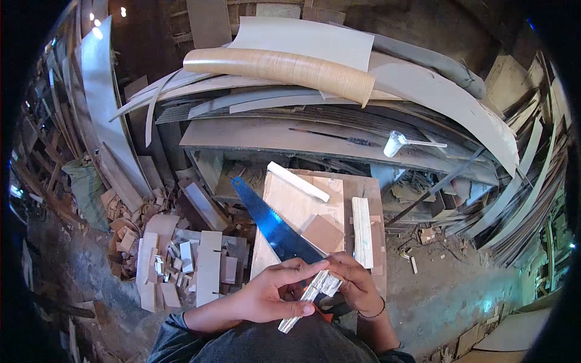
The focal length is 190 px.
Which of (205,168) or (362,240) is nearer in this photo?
(362,240)

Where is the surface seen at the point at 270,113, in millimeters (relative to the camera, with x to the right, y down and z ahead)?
(-93, -280, 662)

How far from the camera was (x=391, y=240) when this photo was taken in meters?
1.473

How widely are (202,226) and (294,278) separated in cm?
135.7

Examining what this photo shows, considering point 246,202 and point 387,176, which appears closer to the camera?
point 246,202

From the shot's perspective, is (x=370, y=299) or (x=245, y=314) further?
(x=370, y=299)

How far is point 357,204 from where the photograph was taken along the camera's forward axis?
1.835 feet

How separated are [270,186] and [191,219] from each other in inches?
43.59

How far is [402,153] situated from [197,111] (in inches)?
31.94

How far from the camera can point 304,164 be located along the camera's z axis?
3.372 ft

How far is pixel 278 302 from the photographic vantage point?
0.679 feet

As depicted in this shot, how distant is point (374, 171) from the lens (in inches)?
41.07

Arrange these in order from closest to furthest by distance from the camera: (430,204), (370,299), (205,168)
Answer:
(370,299)
(205,168)
(430,204)

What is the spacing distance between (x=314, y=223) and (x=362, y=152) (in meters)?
0.334

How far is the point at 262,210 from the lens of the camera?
1.734 feet

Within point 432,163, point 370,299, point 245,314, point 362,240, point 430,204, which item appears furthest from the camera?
point 430,204

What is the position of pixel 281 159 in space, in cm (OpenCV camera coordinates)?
(-7.4, -15.6, 103.7)

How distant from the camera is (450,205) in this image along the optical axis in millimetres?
976

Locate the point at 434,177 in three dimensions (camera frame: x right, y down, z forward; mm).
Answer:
(1031, -71, 1087)

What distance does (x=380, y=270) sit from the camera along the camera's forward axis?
468 millimetres

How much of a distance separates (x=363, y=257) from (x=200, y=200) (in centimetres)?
130.2

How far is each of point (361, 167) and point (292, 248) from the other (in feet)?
2.813

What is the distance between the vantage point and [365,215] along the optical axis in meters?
0.542
